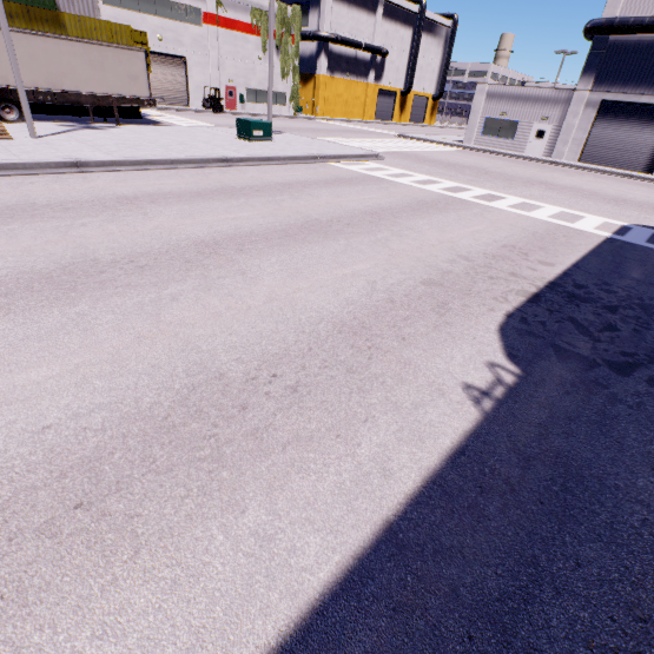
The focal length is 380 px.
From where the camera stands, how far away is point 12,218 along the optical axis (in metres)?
7.41

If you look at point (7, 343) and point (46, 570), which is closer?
point (46, 570)

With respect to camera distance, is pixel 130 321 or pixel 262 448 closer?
pixel 262 448

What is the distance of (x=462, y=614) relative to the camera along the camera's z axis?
239 cm

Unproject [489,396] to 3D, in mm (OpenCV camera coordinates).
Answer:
(1806, 762, 4168)

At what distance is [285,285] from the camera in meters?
6.03

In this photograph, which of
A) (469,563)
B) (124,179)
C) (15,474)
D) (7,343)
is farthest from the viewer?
(124,179)

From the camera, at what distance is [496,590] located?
2521mm

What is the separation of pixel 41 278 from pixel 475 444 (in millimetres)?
6089

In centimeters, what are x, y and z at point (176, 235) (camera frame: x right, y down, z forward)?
(-298, -184, 749)

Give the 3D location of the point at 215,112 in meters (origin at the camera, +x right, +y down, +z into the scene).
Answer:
(-11.63, -22.42, 38.63)

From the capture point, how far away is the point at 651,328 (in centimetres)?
596

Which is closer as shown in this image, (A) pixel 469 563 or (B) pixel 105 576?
(B) pixel 105 576

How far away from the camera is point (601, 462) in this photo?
3.51 metres

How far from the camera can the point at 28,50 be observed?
18.4 meters

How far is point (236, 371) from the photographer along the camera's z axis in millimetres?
4146

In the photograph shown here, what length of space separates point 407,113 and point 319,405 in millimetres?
72761

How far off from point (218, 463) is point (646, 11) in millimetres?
37384

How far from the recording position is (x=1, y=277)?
542cm

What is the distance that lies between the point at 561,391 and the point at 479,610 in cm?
282

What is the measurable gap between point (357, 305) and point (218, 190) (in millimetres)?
7356

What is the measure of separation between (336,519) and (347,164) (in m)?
17.5

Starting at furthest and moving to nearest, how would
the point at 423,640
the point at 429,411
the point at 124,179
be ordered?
the point at 124,179 > the point at 429,411 > the point at 423,640
